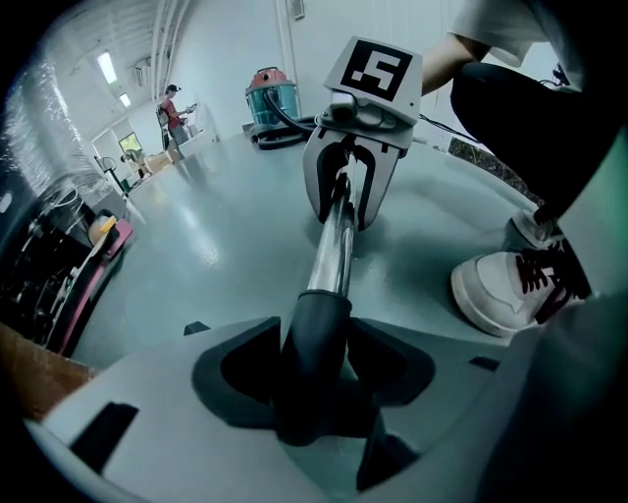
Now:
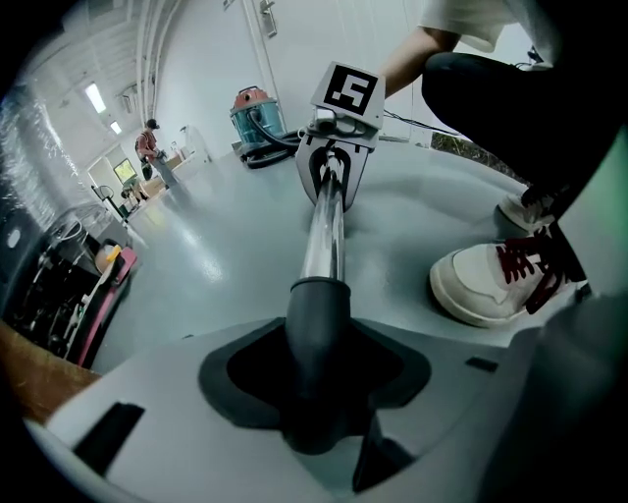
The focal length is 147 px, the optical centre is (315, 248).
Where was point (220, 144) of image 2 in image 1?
[229, 125]
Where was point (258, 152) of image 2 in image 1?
[271, 134]
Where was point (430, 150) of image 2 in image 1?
[447, 155]
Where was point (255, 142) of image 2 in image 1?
[268, 124]
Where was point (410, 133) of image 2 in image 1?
[429, 134]
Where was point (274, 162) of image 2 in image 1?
[287, 145]
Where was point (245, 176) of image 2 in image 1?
[255, 157]
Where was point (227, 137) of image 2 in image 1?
[237, 118]
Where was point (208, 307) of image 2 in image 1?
[203, 292]
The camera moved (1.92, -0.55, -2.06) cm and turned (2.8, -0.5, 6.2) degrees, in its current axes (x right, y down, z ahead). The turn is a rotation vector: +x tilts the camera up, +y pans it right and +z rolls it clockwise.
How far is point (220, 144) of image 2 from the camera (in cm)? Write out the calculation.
Match in image 1: (229, 125)
Lens distortion: too large to triangulate
Depth: about 167.7 cm
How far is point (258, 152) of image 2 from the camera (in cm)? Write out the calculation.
Match in image 1: (271, 134)
Lens distortion: too large to triangulate
Depth: about 78.2 cm
